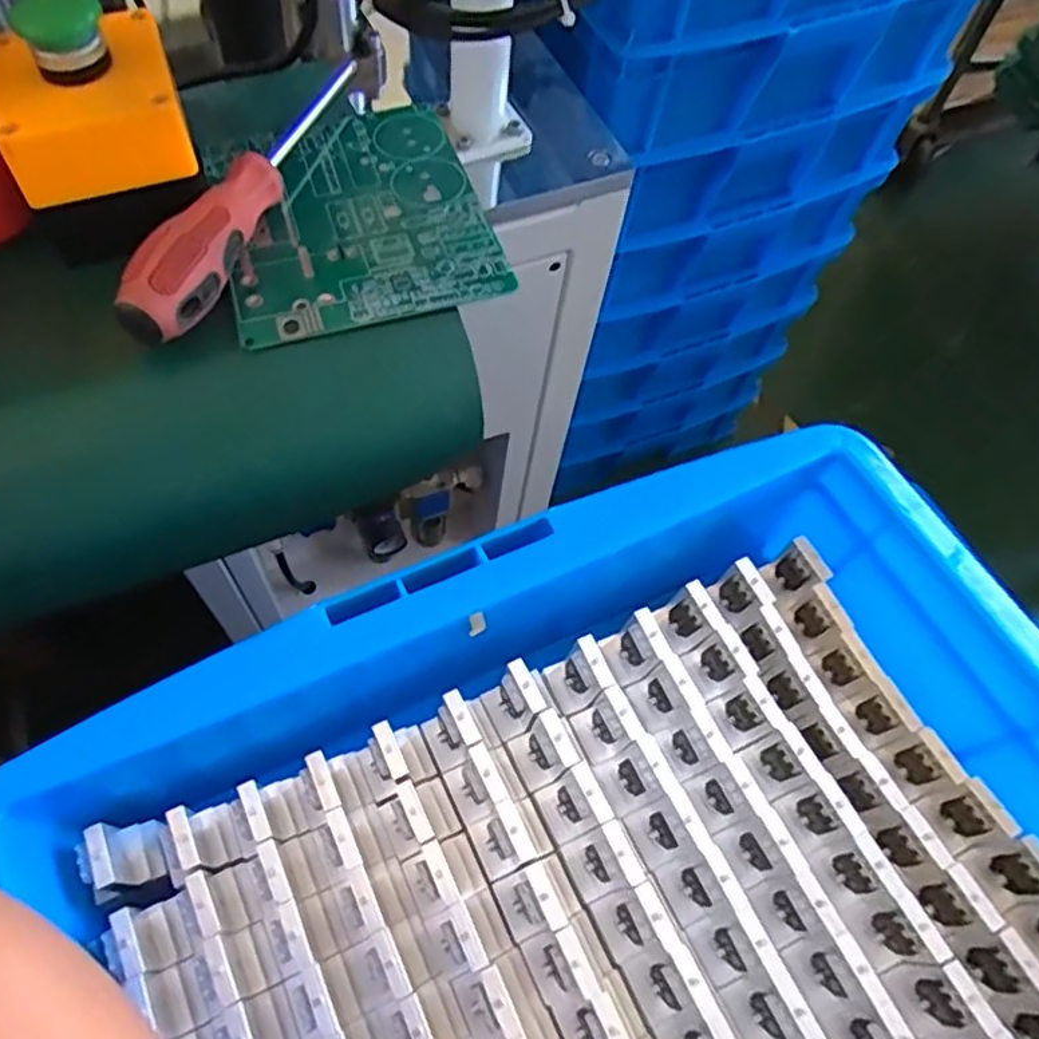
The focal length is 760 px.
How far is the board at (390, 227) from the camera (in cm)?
35.9
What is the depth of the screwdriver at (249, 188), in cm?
34.5
